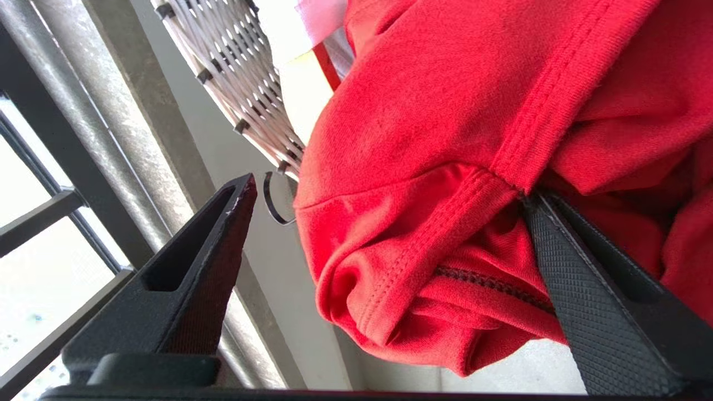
Query: am i right that the spot at (243,62) is further from camera than the spot at (24,145)
Result: No
Query: How much farther into the scene does the spot at (284,279) lie than the spot at (345,22)? (Unit: millimeters)
Result: About 461mm
Query: what is distance between the spot at (24,145) and the spot at (345,22)
(Unit: millimeters)
Result: About 386mm
Query: Measured from the camera, is the spot at (154,110) farther than the spot at (351,362)?
Result: No
